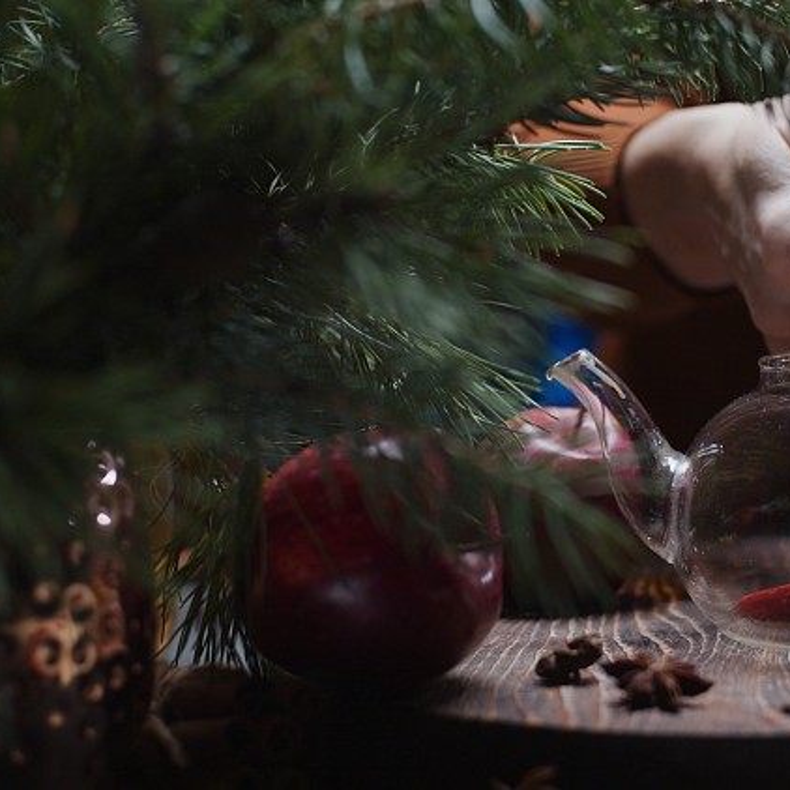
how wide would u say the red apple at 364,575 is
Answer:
To grasp the red apple at 364,575, the gripper must open about 2.8 in.
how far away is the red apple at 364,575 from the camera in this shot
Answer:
The camera is separated from the red apple at 364,575 by 24.2 in.
